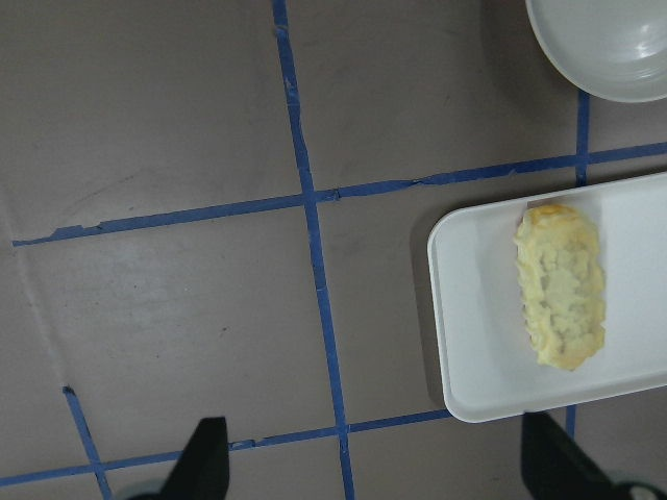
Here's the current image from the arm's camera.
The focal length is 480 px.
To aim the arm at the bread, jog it 6.9 in right and 0.5 in up.
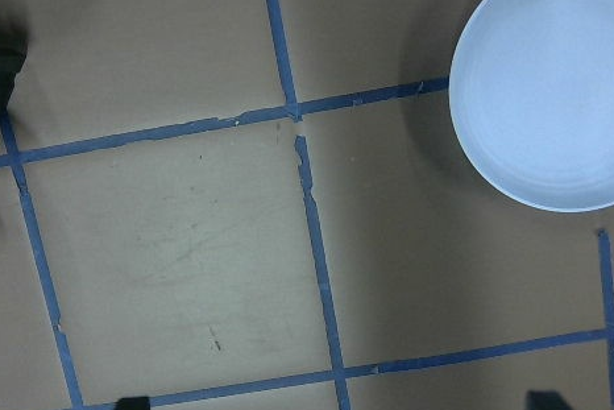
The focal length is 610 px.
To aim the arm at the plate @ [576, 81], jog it 8.7 in right and 4.3 in up.
